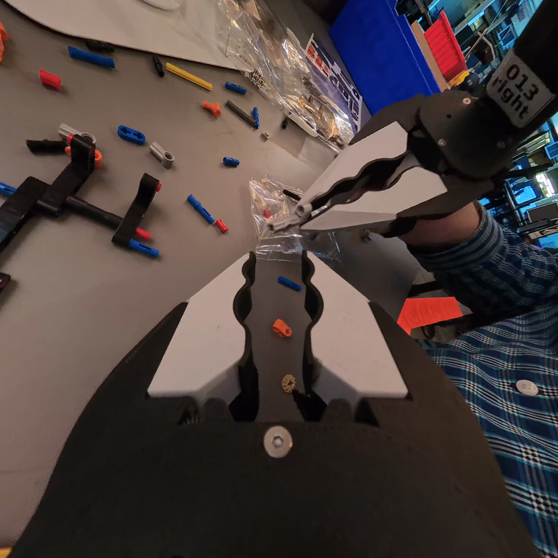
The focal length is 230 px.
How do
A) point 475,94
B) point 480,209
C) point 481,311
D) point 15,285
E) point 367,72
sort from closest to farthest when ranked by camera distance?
point 15,285
point 480,209
point 481,311
point 367,72
point 475,94

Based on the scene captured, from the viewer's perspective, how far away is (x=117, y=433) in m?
0.054

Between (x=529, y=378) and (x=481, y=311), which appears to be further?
(x=481, y=311)

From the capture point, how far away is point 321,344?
0.076 meters

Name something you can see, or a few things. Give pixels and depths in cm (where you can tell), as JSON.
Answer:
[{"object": "blue pin", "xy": [289, 284], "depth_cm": 20.4}, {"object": "small clear bag", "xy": [276, 222]}, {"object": "tan gear", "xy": [289, 383], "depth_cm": 17.9}]

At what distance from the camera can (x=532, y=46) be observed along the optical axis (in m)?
0.126

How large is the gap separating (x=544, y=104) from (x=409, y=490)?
0.698 feet

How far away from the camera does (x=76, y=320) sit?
0.114m

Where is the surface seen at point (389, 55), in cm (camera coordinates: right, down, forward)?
(20.5, -41.8, 43.7)

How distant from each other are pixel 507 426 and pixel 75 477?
23.2 centimetres

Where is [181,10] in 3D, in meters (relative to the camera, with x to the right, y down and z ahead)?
(-0.091, -0.251, 0.219)

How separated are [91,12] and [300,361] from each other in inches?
11.60

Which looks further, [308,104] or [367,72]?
[367,72]

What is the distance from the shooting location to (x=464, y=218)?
23.4 centimetres

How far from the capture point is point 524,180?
165.22 inches

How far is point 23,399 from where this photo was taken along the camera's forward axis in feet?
0.317

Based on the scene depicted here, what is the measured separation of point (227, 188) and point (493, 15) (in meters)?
6.800

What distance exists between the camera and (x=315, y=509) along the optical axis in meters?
0.041
